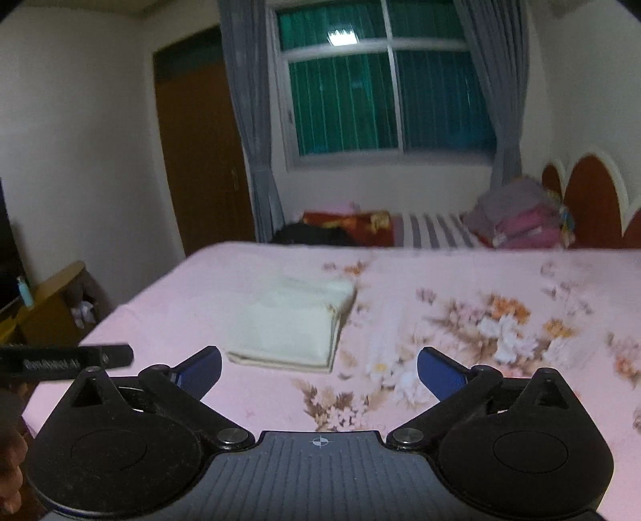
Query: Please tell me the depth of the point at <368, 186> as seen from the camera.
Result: Approximately 2.12 m
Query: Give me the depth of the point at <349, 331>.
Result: Approximately 0.51 m
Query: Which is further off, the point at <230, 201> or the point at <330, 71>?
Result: The point at <230, 201>
